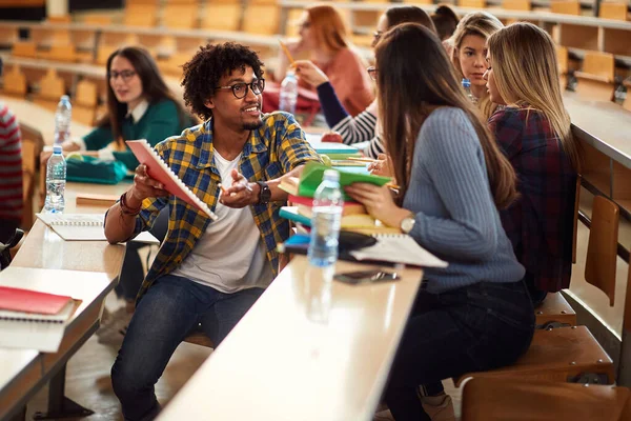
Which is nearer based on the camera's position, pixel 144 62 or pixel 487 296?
pixel 487 296

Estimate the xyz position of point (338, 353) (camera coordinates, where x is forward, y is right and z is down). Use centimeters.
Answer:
(156, 4, 26)

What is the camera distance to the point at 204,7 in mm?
9875

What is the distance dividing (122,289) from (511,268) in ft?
8.55

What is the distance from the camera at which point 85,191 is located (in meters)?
3.38

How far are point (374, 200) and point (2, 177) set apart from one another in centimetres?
221

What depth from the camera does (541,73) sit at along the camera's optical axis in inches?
104

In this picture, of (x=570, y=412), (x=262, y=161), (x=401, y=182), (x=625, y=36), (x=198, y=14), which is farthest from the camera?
(x=198, y=14)

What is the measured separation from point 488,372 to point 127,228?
3.64ft

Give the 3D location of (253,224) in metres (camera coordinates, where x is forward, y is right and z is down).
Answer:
(2.65, -0.19, 0.04)

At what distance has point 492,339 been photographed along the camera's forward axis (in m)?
2.03

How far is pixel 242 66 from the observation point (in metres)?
2.72

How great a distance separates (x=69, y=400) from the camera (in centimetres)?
309

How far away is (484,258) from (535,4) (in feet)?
19.4

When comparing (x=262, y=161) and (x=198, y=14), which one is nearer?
(x=262, y=161)

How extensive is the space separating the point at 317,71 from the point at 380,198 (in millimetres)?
2114

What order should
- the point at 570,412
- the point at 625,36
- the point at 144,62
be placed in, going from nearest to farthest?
the point at 570,412, the point at 144,62, the point at 625,36

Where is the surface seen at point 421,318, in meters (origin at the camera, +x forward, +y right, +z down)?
(2.07, 0.26, 0.26)

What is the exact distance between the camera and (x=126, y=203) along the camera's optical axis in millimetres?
2418

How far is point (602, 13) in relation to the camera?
573 cm

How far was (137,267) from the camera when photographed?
4.04 m

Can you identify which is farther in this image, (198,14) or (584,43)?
(198,14)

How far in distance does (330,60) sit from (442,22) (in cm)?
87
